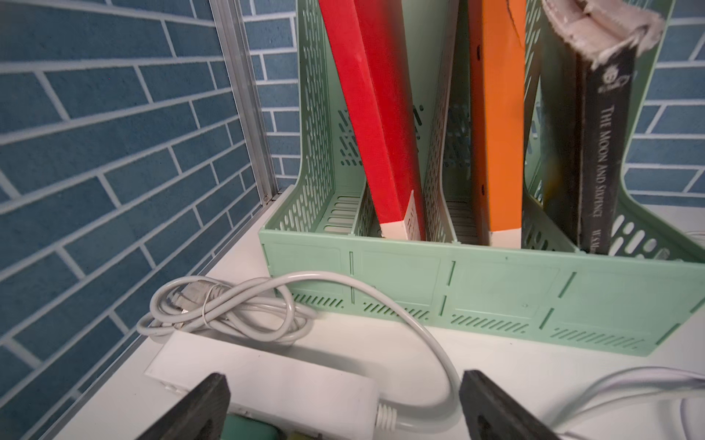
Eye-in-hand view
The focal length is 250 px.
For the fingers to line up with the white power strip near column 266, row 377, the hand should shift 2.0 inches left.
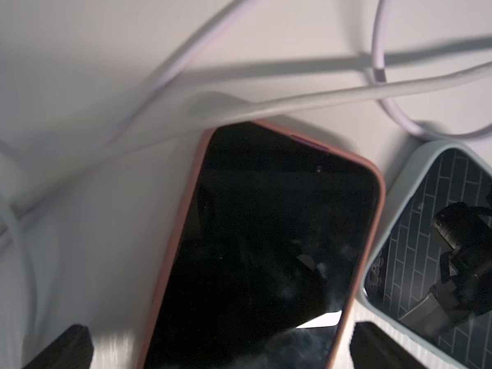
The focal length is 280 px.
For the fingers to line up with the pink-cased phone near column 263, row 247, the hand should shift 0.5 inches right.
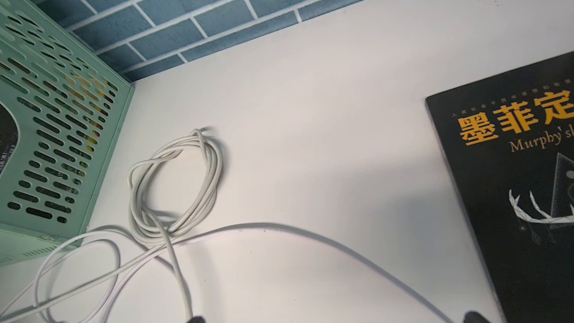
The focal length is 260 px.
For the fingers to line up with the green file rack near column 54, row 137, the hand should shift 13.4 inches left.
